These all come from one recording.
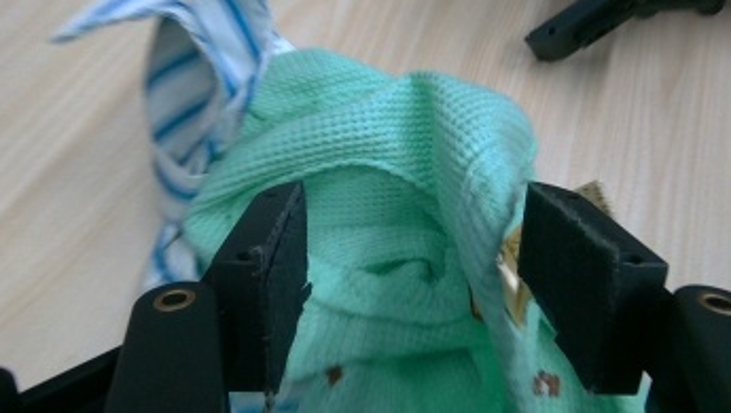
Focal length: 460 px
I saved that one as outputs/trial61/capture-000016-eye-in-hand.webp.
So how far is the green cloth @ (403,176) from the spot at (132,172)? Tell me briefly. About 10.3cm, straight-line.
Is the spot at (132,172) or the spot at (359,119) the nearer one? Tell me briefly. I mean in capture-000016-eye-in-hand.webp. It's the spot at (359,119).
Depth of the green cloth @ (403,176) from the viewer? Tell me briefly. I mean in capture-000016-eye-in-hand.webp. The camera is 13.6cm from the green cloth @ (403,176).
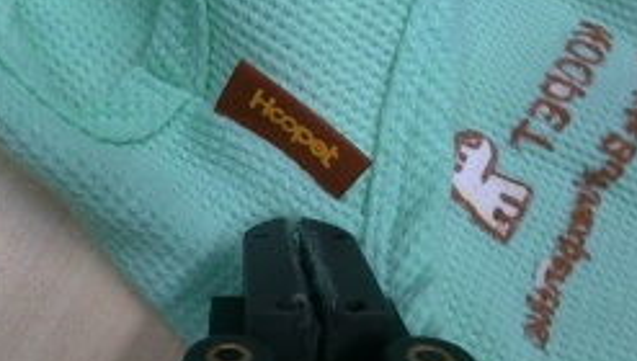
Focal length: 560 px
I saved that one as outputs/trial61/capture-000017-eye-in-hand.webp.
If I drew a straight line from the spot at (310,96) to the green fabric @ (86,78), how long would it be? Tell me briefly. roughly 3.9cm
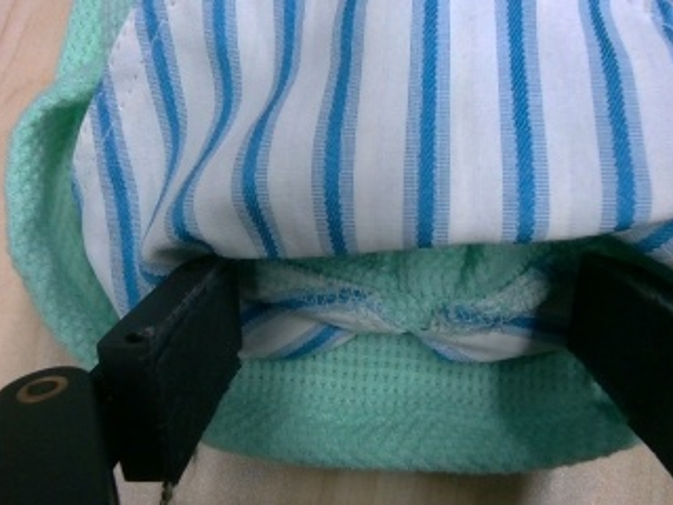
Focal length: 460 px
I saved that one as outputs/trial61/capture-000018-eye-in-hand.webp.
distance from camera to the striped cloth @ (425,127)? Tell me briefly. 6.6cm.
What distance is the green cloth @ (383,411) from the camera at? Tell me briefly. Maybe 9.1cm.
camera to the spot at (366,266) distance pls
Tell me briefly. It's 8.9cm away.
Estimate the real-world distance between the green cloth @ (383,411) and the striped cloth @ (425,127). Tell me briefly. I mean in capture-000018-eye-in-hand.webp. Close to 5.6cm.
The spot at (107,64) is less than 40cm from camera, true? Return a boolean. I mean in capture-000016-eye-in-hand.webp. true
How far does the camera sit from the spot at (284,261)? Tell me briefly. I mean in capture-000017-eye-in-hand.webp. Maybe 8.4cm.
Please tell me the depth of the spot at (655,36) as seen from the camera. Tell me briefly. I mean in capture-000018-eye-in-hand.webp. I'd say 7.0cm.
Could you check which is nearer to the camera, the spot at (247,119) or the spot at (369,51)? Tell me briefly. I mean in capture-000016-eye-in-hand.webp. The spot at (247,119), it seems.
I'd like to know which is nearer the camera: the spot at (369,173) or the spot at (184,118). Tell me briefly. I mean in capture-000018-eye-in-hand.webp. The spot at (369,173), I think.
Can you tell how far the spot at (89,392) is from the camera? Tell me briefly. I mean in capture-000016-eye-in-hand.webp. The camera is 6.5cm from the spot at (89,392).
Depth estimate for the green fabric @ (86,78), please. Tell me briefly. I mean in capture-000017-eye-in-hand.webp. The green fabric @ (86,78) sits about 9.4cm away.
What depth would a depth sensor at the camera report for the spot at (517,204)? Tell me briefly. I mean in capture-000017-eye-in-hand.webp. It's roughly 10.9cm from the lens.
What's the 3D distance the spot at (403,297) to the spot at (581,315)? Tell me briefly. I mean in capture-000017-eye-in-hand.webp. About 3.3cm apart.
